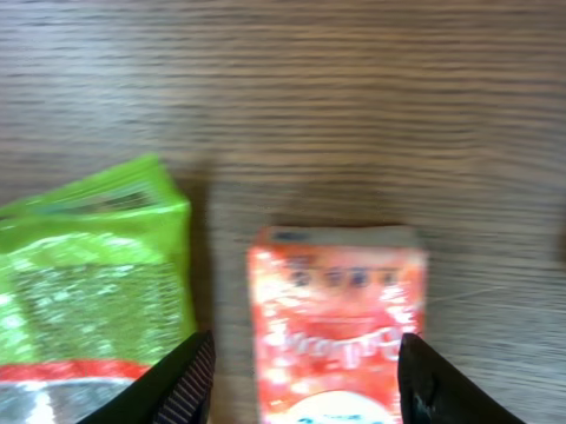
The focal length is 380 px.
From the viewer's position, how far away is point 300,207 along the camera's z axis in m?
0.138

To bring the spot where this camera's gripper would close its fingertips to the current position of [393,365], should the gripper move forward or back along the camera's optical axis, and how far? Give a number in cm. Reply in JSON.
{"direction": "forward", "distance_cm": 2.0}

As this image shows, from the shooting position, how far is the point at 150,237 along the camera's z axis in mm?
134

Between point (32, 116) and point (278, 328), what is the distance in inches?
4.71

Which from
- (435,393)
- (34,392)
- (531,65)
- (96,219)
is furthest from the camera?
(34,392)

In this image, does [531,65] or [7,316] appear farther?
[7,316]

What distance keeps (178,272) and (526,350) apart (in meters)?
0.132

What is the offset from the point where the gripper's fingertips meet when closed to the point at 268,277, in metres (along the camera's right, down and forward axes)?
(-0.010, -0.015, 0.020)

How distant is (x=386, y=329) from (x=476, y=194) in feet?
0.183

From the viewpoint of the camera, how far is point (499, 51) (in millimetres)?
114

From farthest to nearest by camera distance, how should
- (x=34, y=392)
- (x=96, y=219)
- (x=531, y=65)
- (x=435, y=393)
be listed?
(x=34, y=392), (x=96, y=219), (x=531, y=65), (x=435, y=393)

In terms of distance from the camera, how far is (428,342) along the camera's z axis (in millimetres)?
143

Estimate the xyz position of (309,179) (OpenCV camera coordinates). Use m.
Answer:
(0.010, -0.011, 0.135)

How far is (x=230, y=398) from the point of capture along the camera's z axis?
0.165m

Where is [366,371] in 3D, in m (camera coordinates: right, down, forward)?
(0.026, 0.049, 0.117)

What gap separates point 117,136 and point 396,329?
117 millimetres

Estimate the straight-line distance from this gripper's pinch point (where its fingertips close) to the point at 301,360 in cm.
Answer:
2.8

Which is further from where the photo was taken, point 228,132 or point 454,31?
point 228,132

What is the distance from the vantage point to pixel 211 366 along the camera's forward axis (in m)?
0.097

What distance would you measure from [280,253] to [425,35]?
81 millimetres

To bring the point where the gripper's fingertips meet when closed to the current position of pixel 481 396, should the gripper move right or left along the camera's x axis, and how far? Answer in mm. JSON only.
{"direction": "right", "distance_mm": 28}

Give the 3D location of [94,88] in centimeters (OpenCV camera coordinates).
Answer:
(-6.7, -4.4, 14.0)

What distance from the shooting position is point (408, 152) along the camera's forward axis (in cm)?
12.6

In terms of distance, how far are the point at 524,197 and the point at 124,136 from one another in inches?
5.58

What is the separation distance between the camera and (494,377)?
0.142m

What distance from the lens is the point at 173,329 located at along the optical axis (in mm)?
140

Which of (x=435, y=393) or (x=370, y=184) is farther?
(x=370, y=184)
